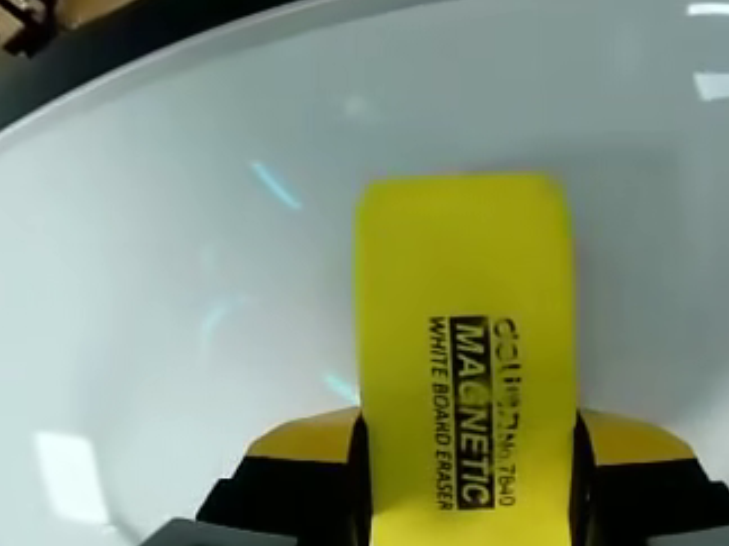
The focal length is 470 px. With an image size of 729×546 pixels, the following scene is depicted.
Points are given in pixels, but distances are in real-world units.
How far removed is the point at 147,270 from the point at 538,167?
137 millimetres

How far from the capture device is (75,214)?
17.6cm

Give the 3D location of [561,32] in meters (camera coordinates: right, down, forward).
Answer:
(0.060, -0.076, 0.126)

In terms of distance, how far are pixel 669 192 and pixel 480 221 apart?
0.068 meters

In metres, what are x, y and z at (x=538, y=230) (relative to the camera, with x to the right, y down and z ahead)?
(0.035, -0.008, 0.090)

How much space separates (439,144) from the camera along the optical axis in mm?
134

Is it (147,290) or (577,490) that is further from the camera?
(147,290)

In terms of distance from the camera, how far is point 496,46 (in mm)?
132

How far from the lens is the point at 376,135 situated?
0.140 metres

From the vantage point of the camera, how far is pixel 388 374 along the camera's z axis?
9.5 cm

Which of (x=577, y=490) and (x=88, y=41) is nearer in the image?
(x=577, y=490)

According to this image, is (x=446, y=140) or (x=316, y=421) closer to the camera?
(x=316, y=421)

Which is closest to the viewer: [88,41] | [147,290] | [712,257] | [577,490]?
[577,490]

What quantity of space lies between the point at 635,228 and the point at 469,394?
0.070 metres

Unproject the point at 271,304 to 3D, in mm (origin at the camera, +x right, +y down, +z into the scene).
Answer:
(-29, 10, 145)

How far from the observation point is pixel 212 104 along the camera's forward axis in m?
0.159

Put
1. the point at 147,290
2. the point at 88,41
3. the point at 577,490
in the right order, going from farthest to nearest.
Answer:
the point at 88,41 > the point at 147,290 > the point at 577,490

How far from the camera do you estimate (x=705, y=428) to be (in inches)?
4.15

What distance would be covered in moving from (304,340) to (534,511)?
80 mm

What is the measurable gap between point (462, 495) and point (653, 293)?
76 mm

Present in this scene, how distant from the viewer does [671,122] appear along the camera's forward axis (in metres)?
0.115

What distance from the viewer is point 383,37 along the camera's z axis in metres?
0.143
